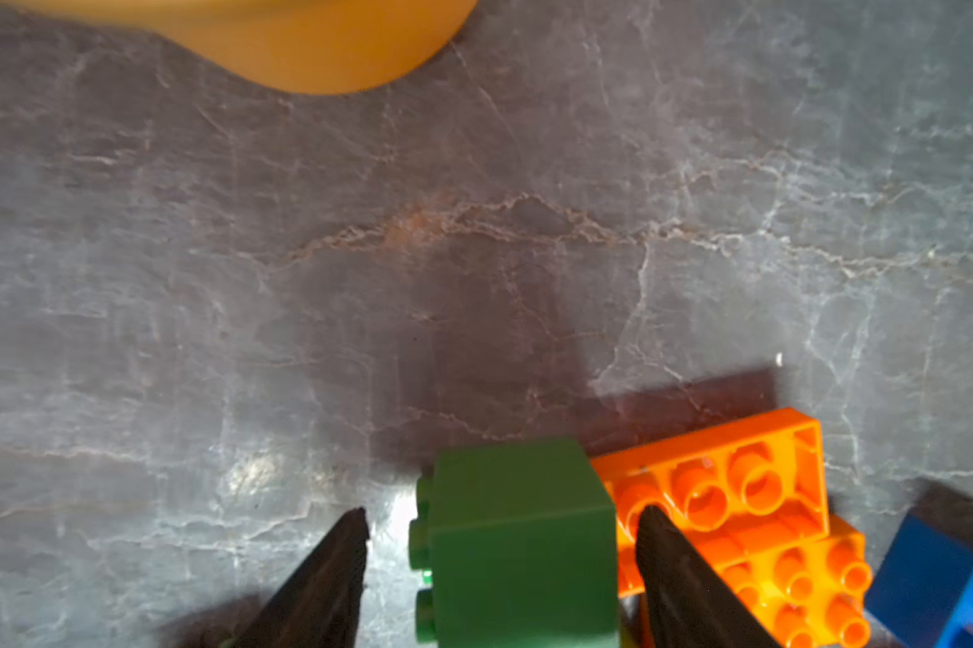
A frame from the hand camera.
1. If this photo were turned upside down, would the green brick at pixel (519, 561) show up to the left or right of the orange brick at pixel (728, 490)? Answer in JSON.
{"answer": "right"}
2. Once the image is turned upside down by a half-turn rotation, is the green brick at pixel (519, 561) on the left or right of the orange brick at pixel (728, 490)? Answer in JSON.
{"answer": "right"}
